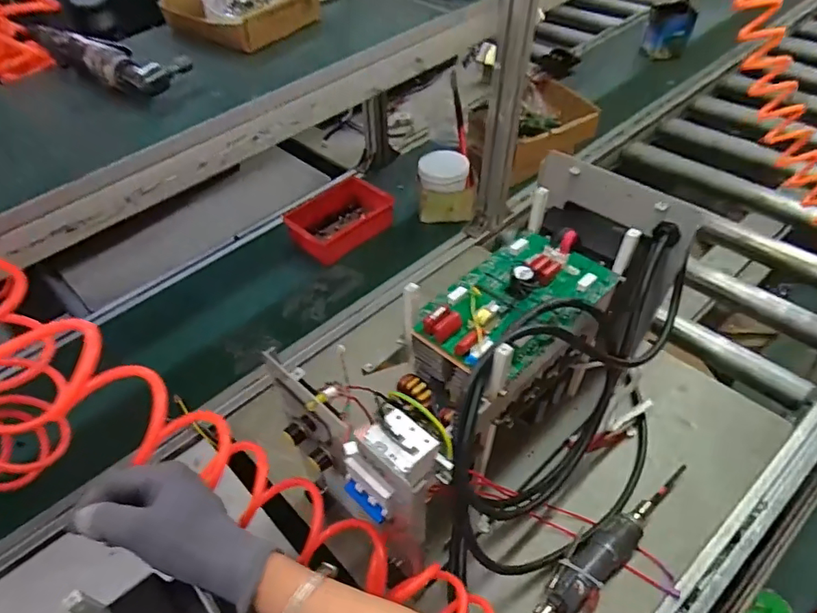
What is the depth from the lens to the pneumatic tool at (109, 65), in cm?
63.7
